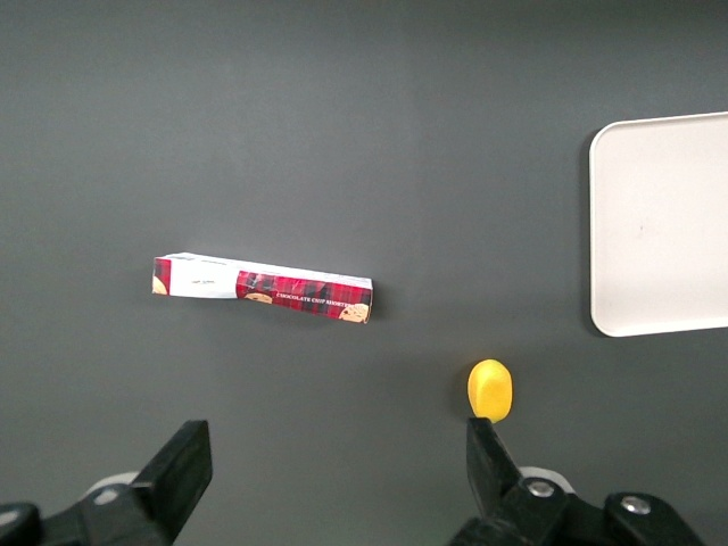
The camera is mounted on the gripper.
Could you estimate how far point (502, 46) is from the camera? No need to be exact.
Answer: 52 cm
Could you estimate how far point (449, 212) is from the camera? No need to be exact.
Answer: 55 cm
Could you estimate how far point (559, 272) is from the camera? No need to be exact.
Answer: 56 cm
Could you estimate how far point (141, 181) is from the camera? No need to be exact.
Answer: 53 cm
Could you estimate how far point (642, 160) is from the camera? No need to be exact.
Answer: 54 cm
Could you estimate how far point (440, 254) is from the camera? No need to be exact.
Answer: 55 cm
